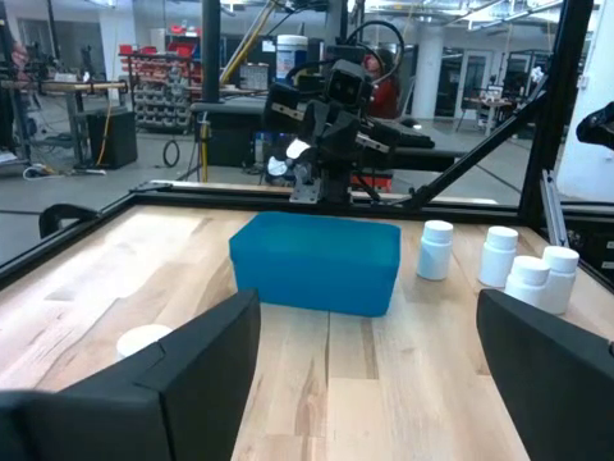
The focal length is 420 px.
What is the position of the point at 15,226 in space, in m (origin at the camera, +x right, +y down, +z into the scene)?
(-1.718, -0.026, 2.547)

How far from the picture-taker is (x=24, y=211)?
2.75 m

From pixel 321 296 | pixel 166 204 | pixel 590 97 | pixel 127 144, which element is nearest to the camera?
pixel 321 296

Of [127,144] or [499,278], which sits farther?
[127,144]

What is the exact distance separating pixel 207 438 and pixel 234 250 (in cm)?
39.6

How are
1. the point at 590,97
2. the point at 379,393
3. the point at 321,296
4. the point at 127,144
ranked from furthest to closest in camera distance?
the point at 127,144, the point at 590,97, the point at 321,296, the point at 379,393

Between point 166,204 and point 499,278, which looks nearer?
point 499,278

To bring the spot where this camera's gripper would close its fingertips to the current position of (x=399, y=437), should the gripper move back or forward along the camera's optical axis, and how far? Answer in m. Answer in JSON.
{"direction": "forward", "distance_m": 0.209}

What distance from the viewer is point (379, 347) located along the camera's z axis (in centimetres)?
41.9

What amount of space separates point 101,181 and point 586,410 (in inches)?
145.30

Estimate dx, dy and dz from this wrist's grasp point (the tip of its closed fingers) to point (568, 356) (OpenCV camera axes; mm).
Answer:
(28, 2, -40)

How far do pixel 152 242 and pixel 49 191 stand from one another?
2969 millimetres

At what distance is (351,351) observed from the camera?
41.2 centimetres

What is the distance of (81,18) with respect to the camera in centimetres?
397.0

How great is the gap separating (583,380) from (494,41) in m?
4.26

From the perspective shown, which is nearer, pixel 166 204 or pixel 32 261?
pixel 32 261

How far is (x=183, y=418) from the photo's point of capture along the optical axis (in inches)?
2.53

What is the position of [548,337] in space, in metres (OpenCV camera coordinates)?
(0.045, 0.020, 0.074)

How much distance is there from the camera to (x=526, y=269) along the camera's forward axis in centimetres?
42.5

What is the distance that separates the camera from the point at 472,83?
3.73 metres

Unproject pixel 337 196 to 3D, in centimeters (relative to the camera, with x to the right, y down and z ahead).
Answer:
(6.0, -6.6, 80.8)

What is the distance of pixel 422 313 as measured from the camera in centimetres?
48.0

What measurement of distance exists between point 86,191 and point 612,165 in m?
3.95

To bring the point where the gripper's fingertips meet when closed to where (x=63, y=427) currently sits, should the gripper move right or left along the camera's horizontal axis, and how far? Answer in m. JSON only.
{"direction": "left", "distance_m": 0.040}

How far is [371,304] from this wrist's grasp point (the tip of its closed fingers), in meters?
0.36

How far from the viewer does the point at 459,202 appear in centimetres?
82.2

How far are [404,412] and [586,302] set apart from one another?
32.8 cm
